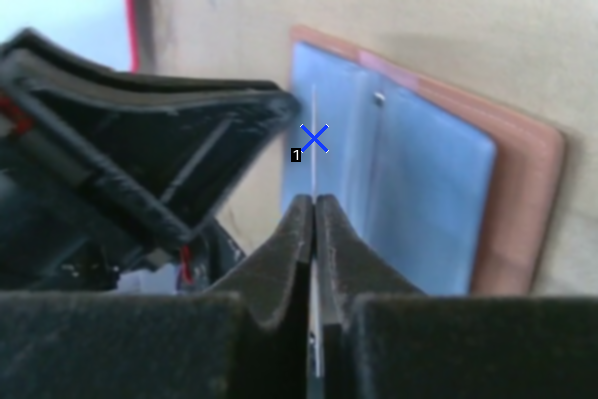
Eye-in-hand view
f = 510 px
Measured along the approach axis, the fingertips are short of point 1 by 7.6cm.
